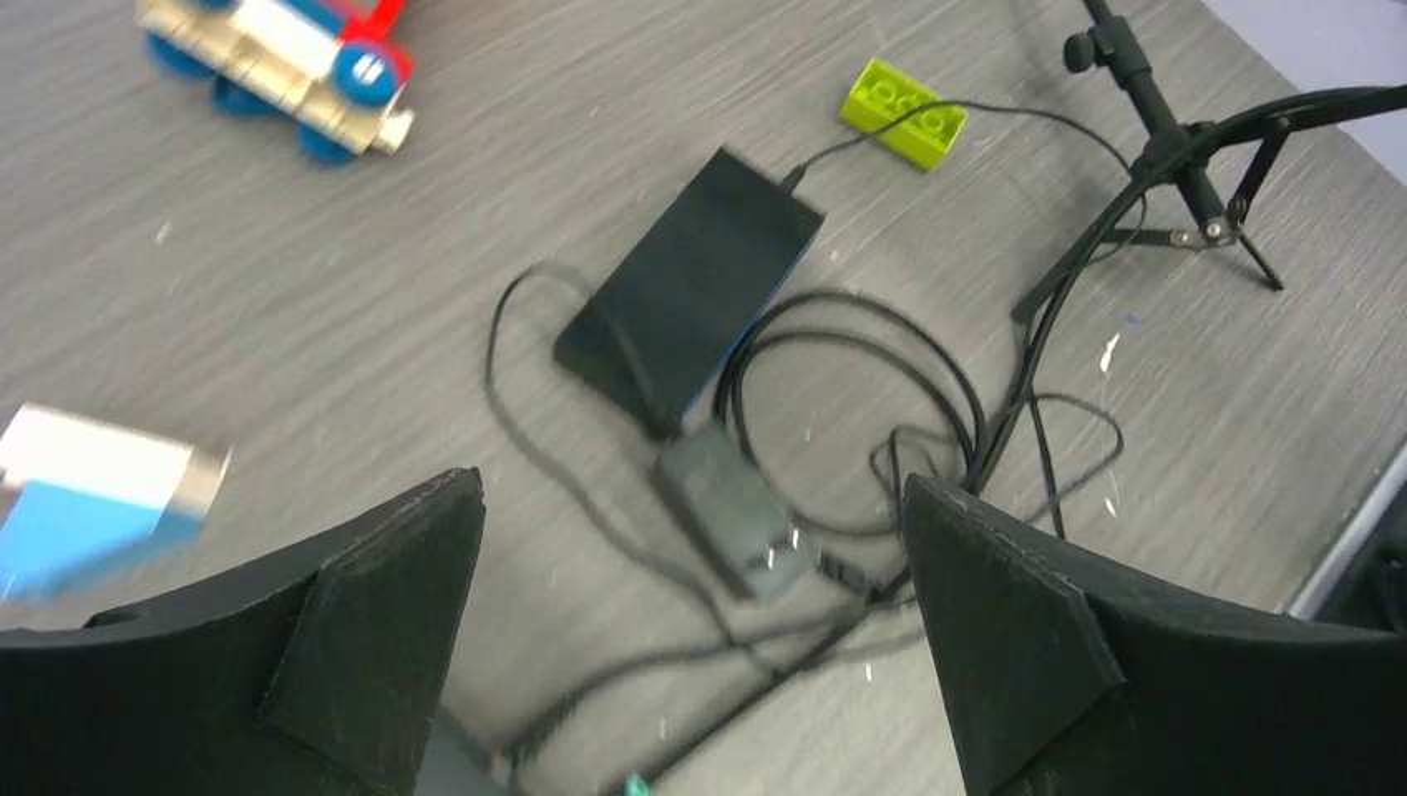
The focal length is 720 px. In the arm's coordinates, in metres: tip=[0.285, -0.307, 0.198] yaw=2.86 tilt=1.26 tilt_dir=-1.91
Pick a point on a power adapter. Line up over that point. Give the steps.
Power adapter: pixel (720, 498)
Going straight down, the gripper lands at: (628, 593)
Gap right in the image ≈ 0.033 m
Gap up in the image ≈ 0.033 m
Image right, in the arm's axes = (cos(yaw), sin(yaw)) = (cos(2.86), sin(2.86)) = (-0.961, 0.278)
Image up, in the arm's axes = (-sin(yaw), cos(yaw)) = (-0.278, -0.961)
Move = gap right * image right + gap up * image up = 0.033 * (-0.961, 0.278) + 0.033 * (-0.278, -0.961) = (-0.041, -0.023) m
New position = tip + move = (0.285, -0.307) + (-0.041, -0.023) = (0.244, -0.330) m
Length of the move = sqrt((-0.041)^2 + (-0.023)^2) = 0.047 m
Lined up before moving (within 0.02 m)? 0.047 >= 0.02, so no
